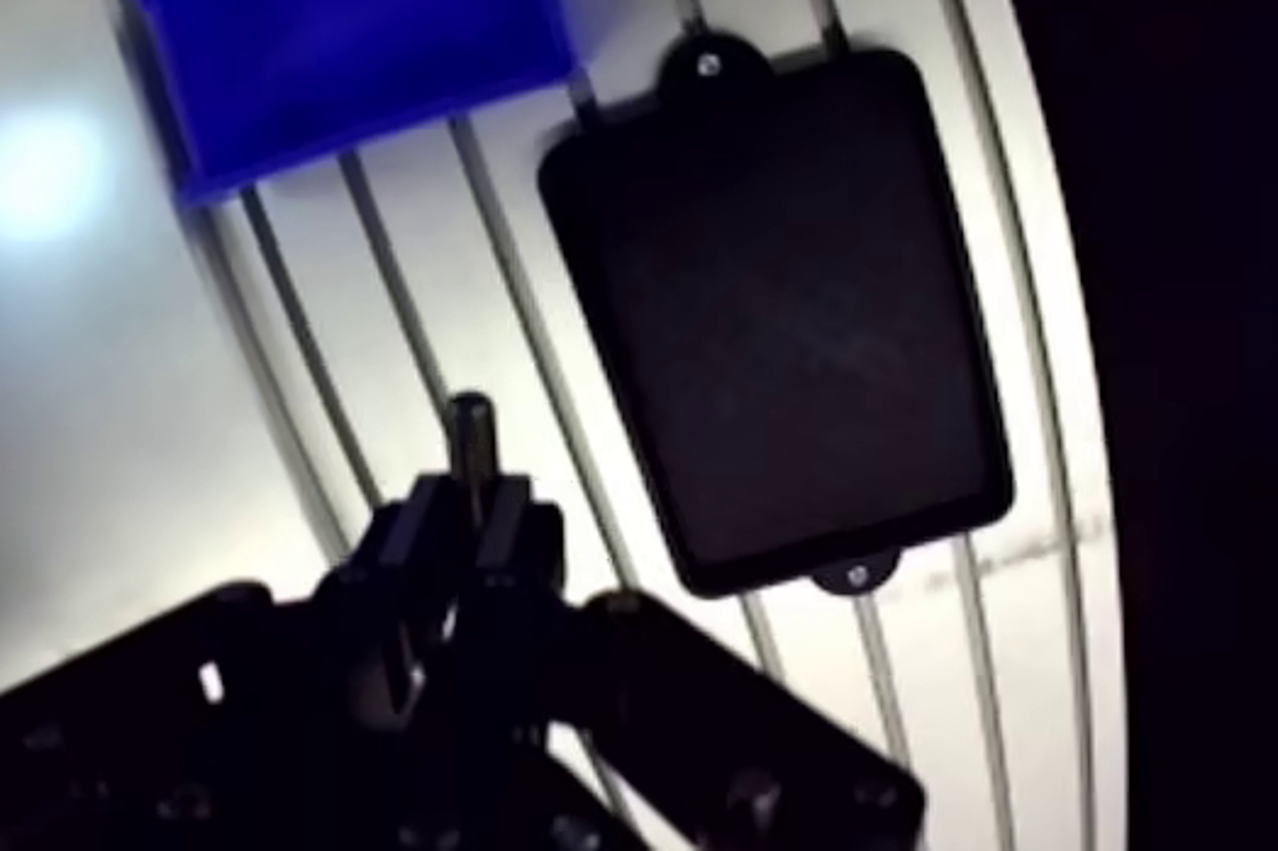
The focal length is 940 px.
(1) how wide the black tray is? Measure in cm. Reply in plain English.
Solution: I'd say 15.0 centimeters.
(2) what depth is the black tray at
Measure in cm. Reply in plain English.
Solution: Its depth is about 36.2 centimeters.
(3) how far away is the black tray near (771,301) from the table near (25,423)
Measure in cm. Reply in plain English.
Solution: Looks like 37.3 centimeters.
